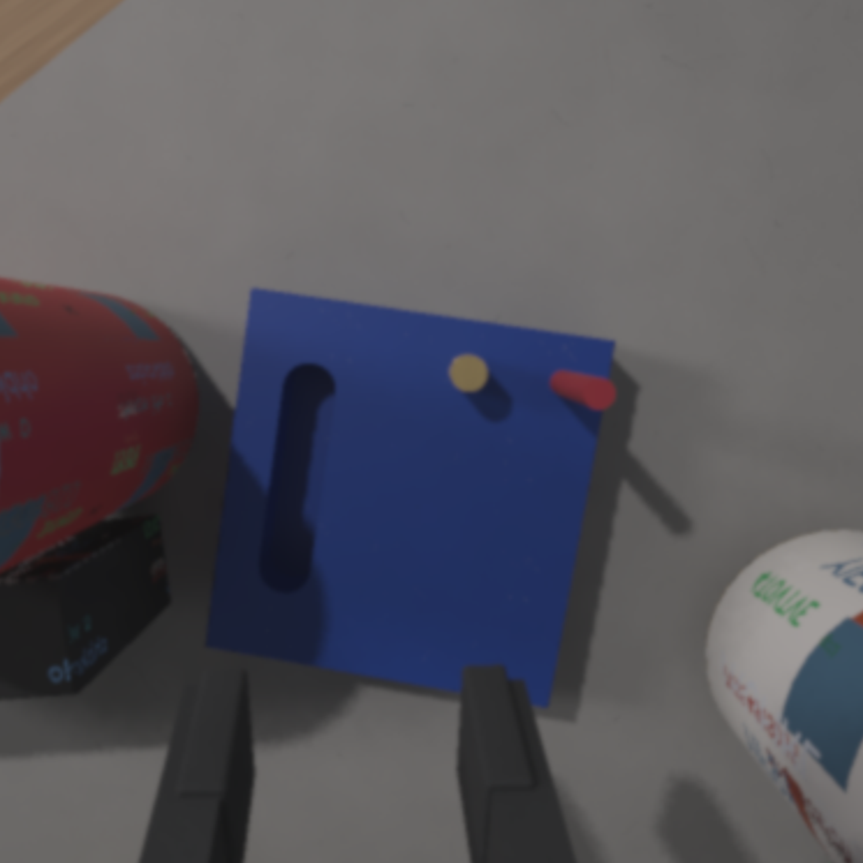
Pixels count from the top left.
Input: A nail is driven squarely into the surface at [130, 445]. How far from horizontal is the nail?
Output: 0 deg
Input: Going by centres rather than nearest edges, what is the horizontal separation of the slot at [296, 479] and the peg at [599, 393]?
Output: 3 inches
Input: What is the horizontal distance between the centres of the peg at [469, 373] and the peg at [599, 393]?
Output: 1 inch
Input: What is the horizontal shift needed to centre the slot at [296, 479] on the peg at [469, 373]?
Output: 2 inches
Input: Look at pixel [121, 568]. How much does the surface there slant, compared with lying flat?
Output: 90 deg
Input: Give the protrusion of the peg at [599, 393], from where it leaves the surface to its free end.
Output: 2 inches
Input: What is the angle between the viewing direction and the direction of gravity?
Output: 6 deg
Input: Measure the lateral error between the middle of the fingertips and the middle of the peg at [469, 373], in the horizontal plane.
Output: 2 inches
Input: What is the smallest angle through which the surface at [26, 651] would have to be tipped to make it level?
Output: 0 deg
